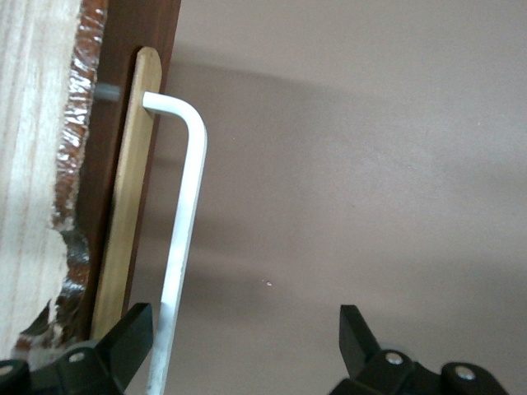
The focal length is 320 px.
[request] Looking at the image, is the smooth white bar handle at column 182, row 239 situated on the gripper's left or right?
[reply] left
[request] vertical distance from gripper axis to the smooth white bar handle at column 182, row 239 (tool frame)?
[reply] 0.048m up
